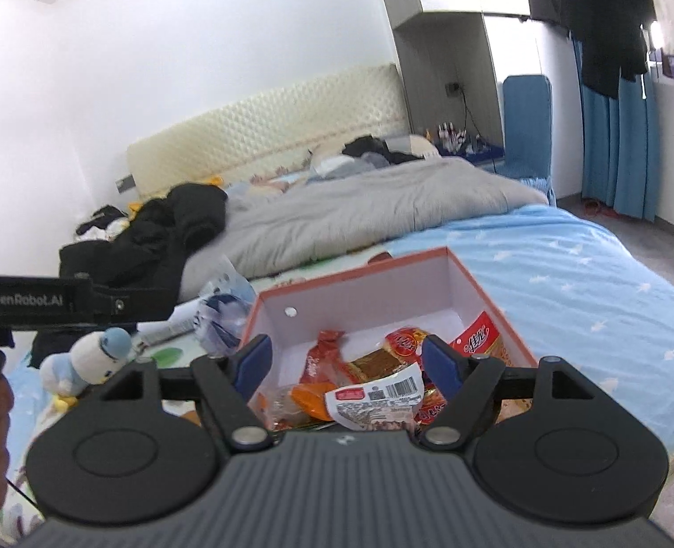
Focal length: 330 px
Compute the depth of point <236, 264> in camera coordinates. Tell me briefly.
About 76.8cm.
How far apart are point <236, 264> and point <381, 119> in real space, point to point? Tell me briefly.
Close to 147.5cm.
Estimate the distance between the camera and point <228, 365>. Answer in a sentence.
It's 9.6cm away.
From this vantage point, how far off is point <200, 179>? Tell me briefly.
Looks like 183.1cm.
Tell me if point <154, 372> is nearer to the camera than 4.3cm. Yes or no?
No
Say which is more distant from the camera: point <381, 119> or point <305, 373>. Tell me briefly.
Looks like point <381, 119>.
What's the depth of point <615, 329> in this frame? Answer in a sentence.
That's 35.0cm.
